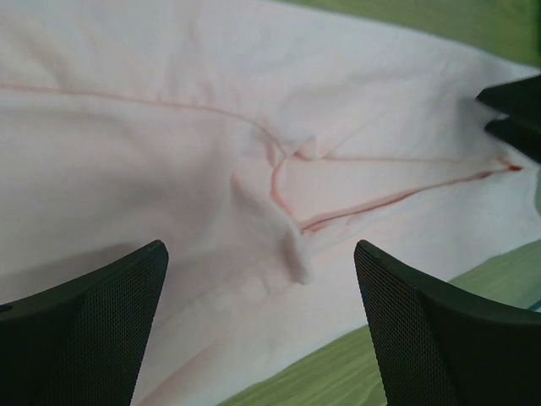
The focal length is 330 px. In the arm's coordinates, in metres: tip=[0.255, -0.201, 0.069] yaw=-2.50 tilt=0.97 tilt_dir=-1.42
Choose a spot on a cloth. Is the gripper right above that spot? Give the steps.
Cloth: pixel (259, 135)
Where the gripper would land: (208, 234)
Gap right in the image ~ 0.035 m
Gap up in the image ~ 0.061 m
Image right, in the arm's axes = (cos(yaw), sin(yaw)) = (cos(-2.50), sin(-2.50)) = (-0.801, -0.598)
Image up, in the arm's axes = (-sin(yaw), cos(yaw)) = (0.598, -0.801)
Move = gap right * image right + gap up * image up = 0.035 * (-0.801, -0.598) + 0.061 * (0.598, -0.801) = (0.008, -0.070) m
Goal = tip + move = (0.255, -0.201) + (0.008, -0.070) = (0.263, -0.271) m
Distance to move = sqrt(0.008**2 + (-0.070)**2) = 0.070 m
Lined up (within 0.02 m)? 0.070 >= 0.02, so no
